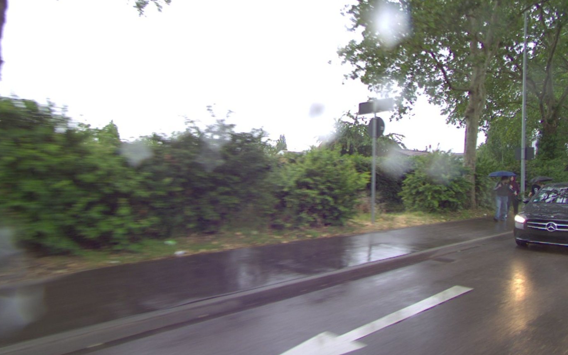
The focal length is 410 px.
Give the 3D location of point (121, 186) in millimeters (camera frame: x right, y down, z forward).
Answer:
(-2688, 136, 6626)

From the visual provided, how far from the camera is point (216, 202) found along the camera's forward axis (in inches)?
328

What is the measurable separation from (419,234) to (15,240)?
893 cm

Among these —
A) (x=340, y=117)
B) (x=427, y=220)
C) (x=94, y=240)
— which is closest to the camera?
(x=94, y=240)

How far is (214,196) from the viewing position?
7916 mm

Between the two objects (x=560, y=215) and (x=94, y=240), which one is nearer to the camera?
(x=94, y=240)

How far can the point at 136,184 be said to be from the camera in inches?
258

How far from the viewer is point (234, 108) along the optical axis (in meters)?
8.66

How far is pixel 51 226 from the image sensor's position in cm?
560

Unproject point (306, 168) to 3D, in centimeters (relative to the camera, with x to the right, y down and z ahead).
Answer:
(53, -21, 1021)

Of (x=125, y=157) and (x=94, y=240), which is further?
(x=125, y=157)

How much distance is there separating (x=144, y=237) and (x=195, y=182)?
5.94 ft

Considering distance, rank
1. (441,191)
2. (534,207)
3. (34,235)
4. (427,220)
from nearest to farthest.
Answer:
(34,235), (534,207), (427,220), (441,191)

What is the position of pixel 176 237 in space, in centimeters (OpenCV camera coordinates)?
(-201, 107, 756)

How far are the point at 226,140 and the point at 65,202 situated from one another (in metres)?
3.45

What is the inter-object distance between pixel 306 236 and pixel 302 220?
1.76 feet

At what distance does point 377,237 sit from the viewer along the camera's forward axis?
976cm

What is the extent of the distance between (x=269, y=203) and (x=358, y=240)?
217cm

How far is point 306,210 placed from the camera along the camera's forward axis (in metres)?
10.8

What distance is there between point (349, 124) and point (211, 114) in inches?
1335

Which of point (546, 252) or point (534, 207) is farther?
point (534, 207)

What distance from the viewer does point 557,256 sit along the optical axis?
9106 mm

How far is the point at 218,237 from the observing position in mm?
8025
